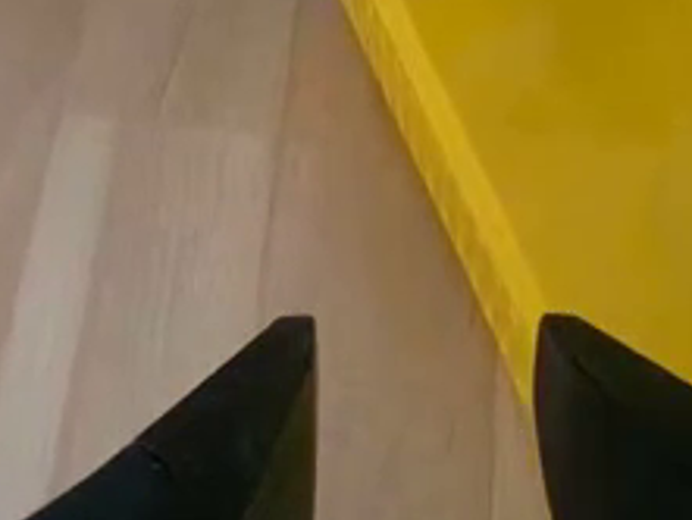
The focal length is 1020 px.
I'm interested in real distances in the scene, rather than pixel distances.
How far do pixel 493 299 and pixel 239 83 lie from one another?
3.14 inches

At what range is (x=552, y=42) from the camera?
0.226m

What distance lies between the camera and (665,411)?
8.3 cm

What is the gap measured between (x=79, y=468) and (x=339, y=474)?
0.156 ft

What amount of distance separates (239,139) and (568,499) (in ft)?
0.442

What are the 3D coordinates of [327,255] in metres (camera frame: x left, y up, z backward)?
(0.004, 0.001, -0.206)

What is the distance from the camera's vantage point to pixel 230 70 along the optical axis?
0.220 meters

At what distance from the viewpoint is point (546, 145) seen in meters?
0.217

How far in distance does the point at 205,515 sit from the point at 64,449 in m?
0.131

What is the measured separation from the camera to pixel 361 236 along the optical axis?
208 millimetres

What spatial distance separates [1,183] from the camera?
0.206 m

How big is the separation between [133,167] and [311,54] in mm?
47

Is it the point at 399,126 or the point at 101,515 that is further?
the point at 399,126

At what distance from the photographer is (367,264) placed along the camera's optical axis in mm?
206

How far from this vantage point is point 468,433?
195 mm

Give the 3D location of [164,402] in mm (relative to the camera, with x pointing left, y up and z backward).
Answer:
(34, -26, -193)

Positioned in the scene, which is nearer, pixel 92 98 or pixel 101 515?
pixel 101 515

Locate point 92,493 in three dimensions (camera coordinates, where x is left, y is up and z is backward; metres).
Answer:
(0.017, -0.015, -0.068)

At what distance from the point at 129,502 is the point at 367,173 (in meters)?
0.151

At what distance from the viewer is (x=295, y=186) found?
211 mm

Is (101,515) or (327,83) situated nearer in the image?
(101,515)
